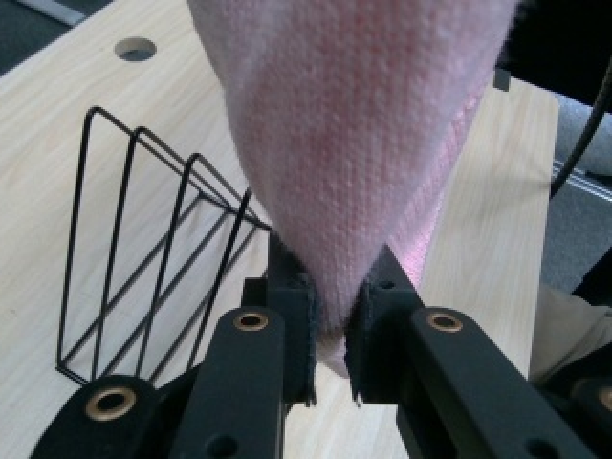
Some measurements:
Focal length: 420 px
Question: Depth estimate for the surface at (186, 33), please. No need to be exact.
Answer: 532 millimeters

Question: Estimate depth: the surface at (446, 96). No need to be exact.
Answer: 66 millimeters

Question: Any idea how far the surface at (381, 389) is from the surface at (446, 96)? No need to be exact.
Answer: 57 millimeters

Question: How far is the surface at (299, 262) away from the surface at (186, 33)? No need to be exact.
Answer: 536 millimeters

Question: How far from the camera would you say the surface at (542, 136) is? No need to be exact.
Answer: 531 millimeters

Question: I'm wondering how far the surface at (352, 429) is from the surface at (314, 226). No need to be exact.
Answer: 276 millimeters

